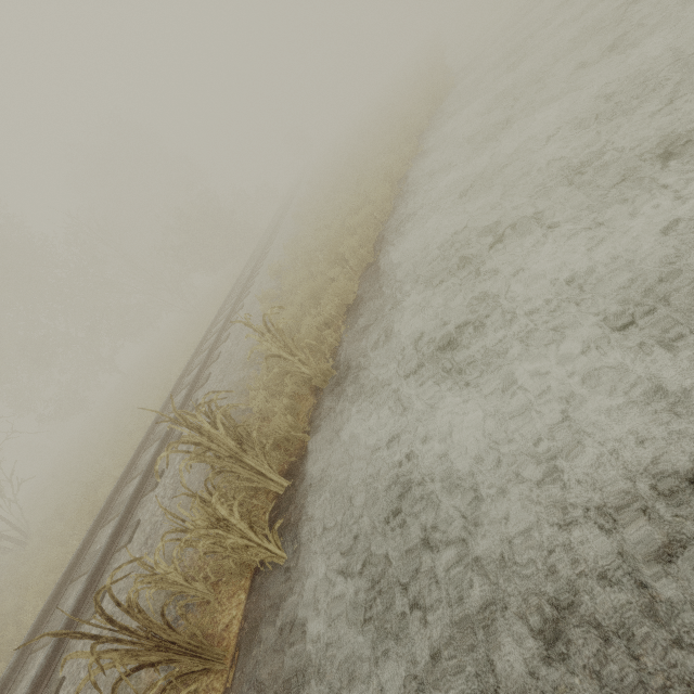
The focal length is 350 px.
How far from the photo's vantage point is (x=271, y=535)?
3.90 metres

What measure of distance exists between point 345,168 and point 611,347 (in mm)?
19060

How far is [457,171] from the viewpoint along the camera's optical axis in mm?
8461

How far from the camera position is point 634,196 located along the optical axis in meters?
4.05

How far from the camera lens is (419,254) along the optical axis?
690cm

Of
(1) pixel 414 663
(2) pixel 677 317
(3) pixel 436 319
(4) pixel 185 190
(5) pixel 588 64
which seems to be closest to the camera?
(1) pixel 414 663

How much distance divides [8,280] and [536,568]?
29.2 m

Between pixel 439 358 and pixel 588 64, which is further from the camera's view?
pixel 588 64

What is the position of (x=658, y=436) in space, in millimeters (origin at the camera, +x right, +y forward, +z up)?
(2225, 2477, -638)

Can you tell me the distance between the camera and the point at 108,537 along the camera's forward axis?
5797mm

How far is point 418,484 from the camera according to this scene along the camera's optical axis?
11.7 feet

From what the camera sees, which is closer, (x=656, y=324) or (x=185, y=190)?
(x=656, y=324)

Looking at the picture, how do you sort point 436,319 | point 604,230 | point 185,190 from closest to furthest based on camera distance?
point 604,230, point 436,319, point 185,190

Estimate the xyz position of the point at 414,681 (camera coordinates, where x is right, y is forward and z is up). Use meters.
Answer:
(0.49, 2.53, -2.44)

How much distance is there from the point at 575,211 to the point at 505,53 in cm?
1216

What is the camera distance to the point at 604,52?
700 centimetres

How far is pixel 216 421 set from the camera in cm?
484

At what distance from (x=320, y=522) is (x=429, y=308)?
3413 millimetres

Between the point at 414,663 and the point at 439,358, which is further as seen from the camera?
the point at 439,358

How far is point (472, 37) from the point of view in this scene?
2144 cm

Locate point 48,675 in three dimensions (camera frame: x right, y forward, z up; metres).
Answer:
(-3.86, 4.48, -4.24)
